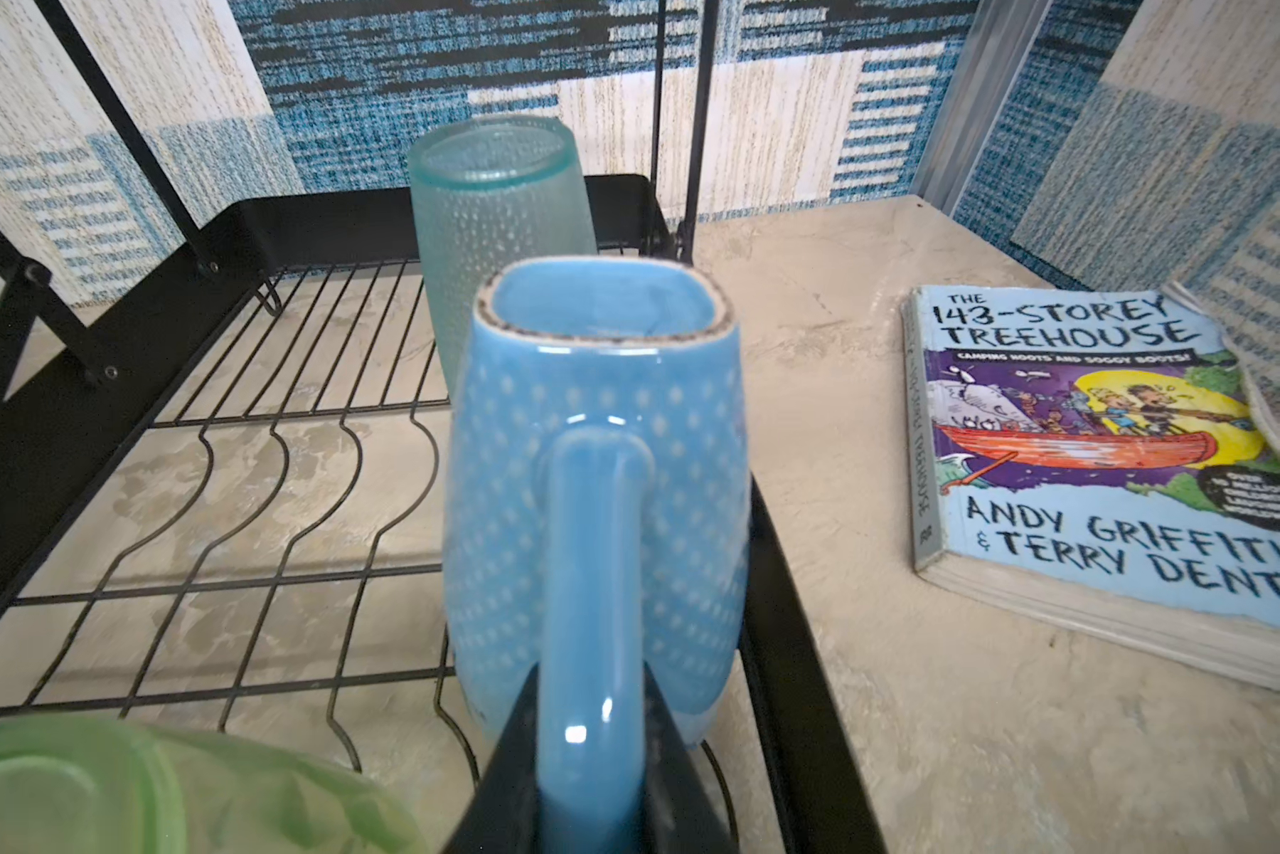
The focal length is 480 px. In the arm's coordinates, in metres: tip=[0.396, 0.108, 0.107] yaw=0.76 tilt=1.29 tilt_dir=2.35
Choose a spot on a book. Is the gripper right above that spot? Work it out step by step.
Book: pixel (1097, 464)
Going straight down, the gripper lands at: (592, 697)
Gap right in the image ≈ 0.216 m
Gap up in the image ≈ 0.108 m
Image right, in the arm's axes = (cos(yaw), sin(yaw)) = (cos(0.76), sin(0.76)) = (0.725, 0.689)
Image up, in the arm's axes = (-sin(yaw), cos(yaw)) = (-0.689, 0.725)
Move = gap right · image right + gap up · image up = 0.216 · (0.725, 0.689) + 0.108 · (-0.689, 0.725) = (0.082, 0.227) m
Goal = tip + move = (0.396, 0.108) + (0.082, 0.227) = (0.478, 0.335) m
Length of the move = √(0.082² + 0.227²) = 0.241 m
Lined up (within 0.02 m)? 0.241 ≥ 0.02, so no
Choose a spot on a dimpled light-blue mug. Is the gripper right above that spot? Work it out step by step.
Dimpled light-blue mug: pixel (571, 378)
Going straight down, the gripper lands at: (592, 697)
Gap right in the image ≈ -0.002 m
Gap up in the image ≈ 0.033 m
Image right, in the arm's axes = (cos(yaw), sin(yaw)) = (cos(0.76), sin(0.76)) = (0.725, 0.689)
Image up, in the arm's axes = (-sin(yaw), cos(yaw)) = (-0.689, 0.725)
Move = gap right · image right + gap up · image up = -0.002 · (0.725, 0.689) + 0.033 · (-0.689, 0.725) = (-0.024, 0.023) m
Goal = tip + move = (0.396, 0.108) + (-0.024, 0.023) = (0.372, 0.131) m
Length of the move = √((-0.024)² + 0.023²) = 0.033 m
Lined up (within 0.02 m)? 0.033 ≥ 0.02, so no
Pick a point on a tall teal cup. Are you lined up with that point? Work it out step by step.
Tall teal cup: pixel (495, 176)
Going straight down, the gripper lands at: (592, 697)
Gap right in the image ≈ -0.029 m
Gap up in the image ≈ 0.124 m
Image right, in the arm's axes = (cos(yaw), sin(yaw)) = (cos(0.76), sin(0.76)) = (0.725, 0.689)
Image up, in the arm's axes = (-sin(yaw), cos(yaw)) = (-0.689, 0.725)
Move = gap right · image right + gap up · image up = -0.029 · (0.725, 0.689) + 0.124 · (-0.689, 0.725) = (-0.106, 0.070) m
Goal = tip + move = (0.396, 0.108) + (-0.106, 0.070) = (0.290, 0.178) m
Length of the move = √((-0.106)² + 0.070²) = 0.127 m
Lined up (within 0.02 m)? 0.127 ≥ 0.02, so no
